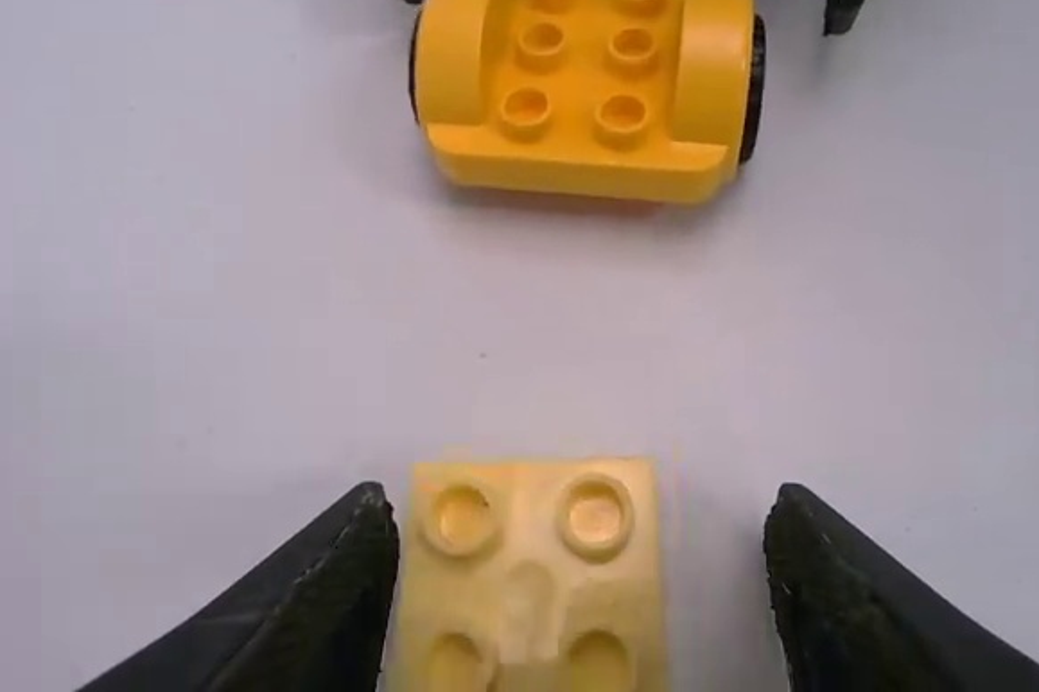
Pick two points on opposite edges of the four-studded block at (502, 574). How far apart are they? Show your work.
Real span: about 3.2 cm
Edge pixels: (399, 574), (661, 574)
Span in the image = 661 - 399 = 262 px
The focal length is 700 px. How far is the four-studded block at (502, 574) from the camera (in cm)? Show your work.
Distance = focal length * real span / span in the image = 700 * 3.2 / 262 = 8.5 cm
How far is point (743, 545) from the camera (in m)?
0.104
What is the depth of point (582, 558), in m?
0.086
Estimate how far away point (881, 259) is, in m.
0.127
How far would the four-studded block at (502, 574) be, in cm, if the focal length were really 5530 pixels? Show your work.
Distance = focal length * real span / span in the image = 5530 * 3.2 / 262 = 67.5 cm
